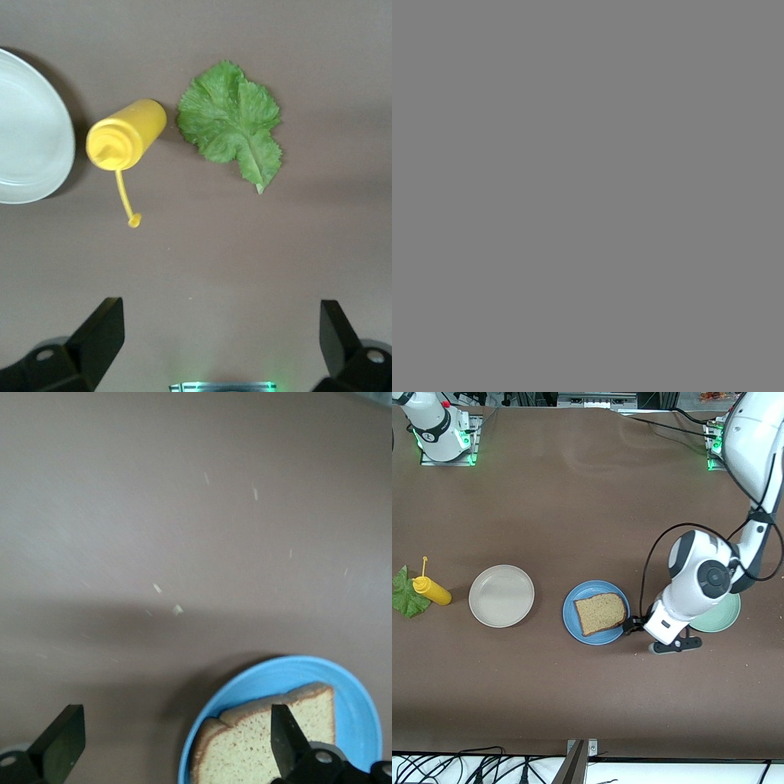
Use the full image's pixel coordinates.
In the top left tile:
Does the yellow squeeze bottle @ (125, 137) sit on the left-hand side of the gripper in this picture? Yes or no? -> Yes
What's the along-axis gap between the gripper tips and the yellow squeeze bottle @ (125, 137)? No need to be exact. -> About 13 centimeters
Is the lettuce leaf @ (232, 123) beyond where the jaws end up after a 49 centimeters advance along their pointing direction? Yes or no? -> No
